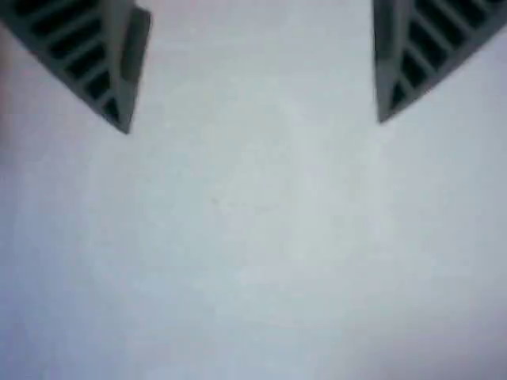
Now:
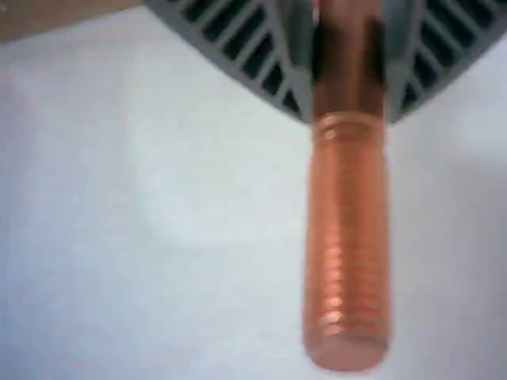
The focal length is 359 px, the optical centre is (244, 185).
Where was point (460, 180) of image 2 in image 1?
[480, 289]
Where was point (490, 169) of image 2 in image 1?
[498, 283]
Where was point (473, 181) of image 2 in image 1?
[487, 290]
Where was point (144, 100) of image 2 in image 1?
[316, 221]
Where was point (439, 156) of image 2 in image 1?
[472, 273]
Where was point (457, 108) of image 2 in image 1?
[488, 248]
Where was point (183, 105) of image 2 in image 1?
[338, 227]
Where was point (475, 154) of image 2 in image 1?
[492, 274]
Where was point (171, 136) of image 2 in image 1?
[320, 243]
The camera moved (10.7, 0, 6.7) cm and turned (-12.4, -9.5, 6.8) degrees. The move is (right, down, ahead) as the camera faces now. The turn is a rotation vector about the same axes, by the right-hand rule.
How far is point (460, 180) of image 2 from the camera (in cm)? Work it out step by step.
Match in image 1: (480, 289)
Lens distortion: small
Corrected for the turn = (480, 289) rotated by (12.4, 9.5, -6.8) degrees = (574, 182)
Disparity in x = 574 - 460 = 114 px
Pixels from centre = 574 - 244 = 330 px
Depth = (focal length · move right - pixels from centre · move ahead) / disparity = (359 · 10.7 - 330 · 6.7) / 114 = (3841.3 - 2211) / 114 = 1630.3 / 114 = 14.3 cm
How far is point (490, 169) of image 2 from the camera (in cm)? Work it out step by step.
Match in image 1: (498, 283)
Lens distortion: small
Corrected for the turn = (498, 283) rotated by (12.4, 9.5, -6.8) degrees = (597, 174)
Disparity in x = 597 - 490 = 107 px
Pixels from centre = 597 - 244 = 353 px
Depth = (focal length · move right - pixels from centre · move ahead) / disparity = (359 · 10.7 - 353 · 6.7) / 107 = (3841.3 - 2365.1) / 107 = 1476.2 / 107 = 13.8 cm
